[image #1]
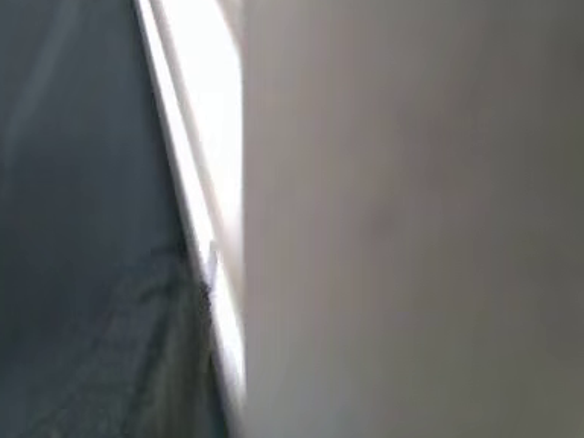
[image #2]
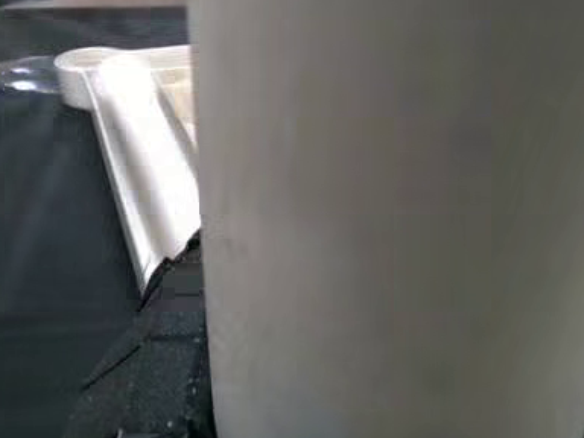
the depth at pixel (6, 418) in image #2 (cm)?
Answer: 20.7
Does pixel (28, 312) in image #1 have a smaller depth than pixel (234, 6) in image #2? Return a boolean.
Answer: False
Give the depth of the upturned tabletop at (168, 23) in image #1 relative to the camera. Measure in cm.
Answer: 30.0
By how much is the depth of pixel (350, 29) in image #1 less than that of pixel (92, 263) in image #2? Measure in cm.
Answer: 21.2
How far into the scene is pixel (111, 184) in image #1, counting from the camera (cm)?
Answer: 23.7
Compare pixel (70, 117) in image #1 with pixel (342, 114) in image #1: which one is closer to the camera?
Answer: pixel (342, 114) in image #1
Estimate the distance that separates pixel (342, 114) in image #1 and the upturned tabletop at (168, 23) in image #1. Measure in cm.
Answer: 27.2
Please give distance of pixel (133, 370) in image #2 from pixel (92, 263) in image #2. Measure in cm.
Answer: 20.8
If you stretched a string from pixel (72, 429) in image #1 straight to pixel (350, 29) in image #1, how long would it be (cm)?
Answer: 4.8
